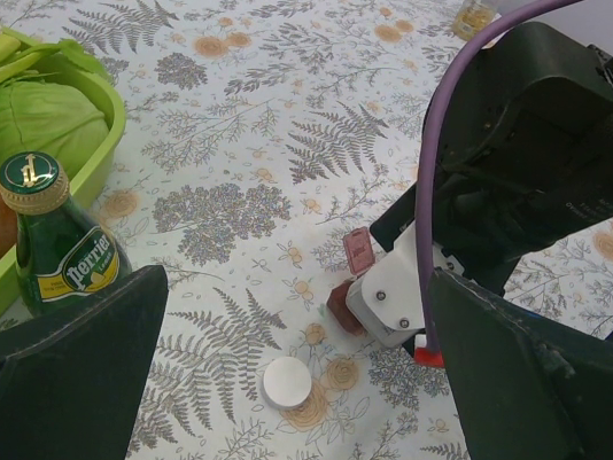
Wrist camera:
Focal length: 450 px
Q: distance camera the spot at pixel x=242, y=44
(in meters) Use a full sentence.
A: Relative to the camera, the spot at pixel x=242, y=44 sits at a depth of 0.567 m.
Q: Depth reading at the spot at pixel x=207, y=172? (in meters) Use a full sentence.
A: From the look of it, the spot at pixel x=207, y=172 is 0.451 m from the camera.
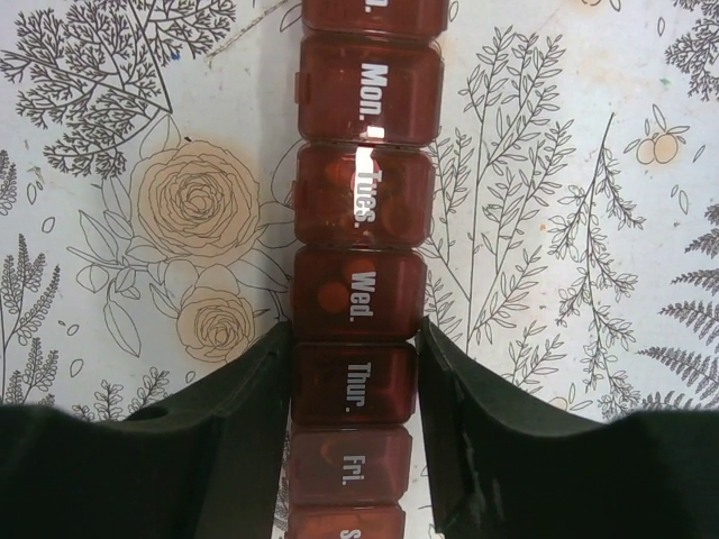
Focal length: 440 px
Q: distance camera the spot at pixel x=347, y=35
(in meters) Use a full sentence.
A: Relative to the camera, the spot at pixel x=347, y=35 sits at a depth of 0.116 m.
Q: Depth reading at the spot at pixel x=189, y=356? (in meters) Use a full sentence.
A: From the look of it, the spot at pixel x=189, y=356 is 0.150 m from the camera.
